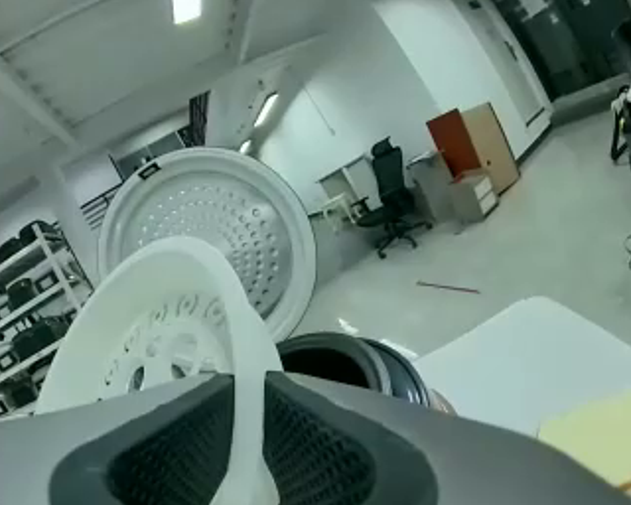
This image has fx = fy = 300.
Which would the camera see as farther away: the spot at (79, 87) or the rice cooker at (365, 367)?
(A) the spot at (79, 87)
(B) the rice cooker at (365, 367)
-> A
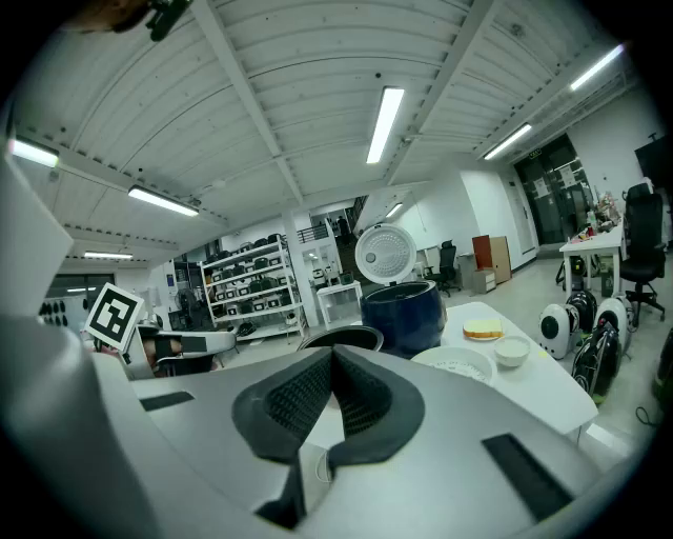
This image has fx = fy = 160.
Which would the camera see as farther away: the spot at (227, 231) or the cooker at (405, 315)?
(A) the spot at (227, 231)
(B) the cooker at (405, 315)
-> A
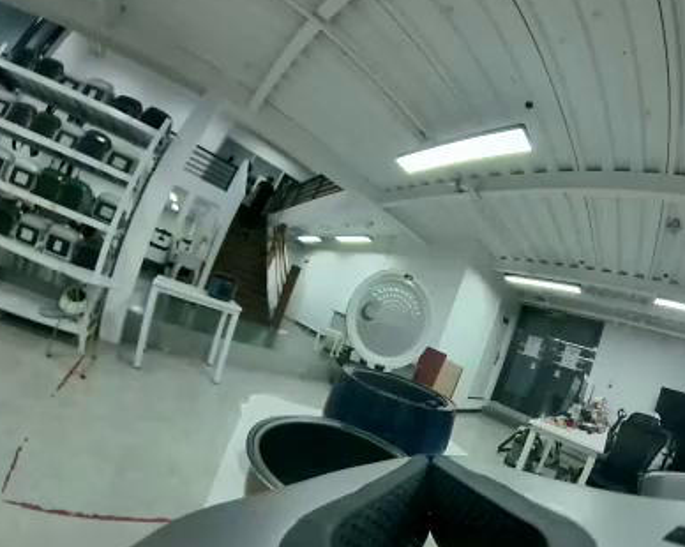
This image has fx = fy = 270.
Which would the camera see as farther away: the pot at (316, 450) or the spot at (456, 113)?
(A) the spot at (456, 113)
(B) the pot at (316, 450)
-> A
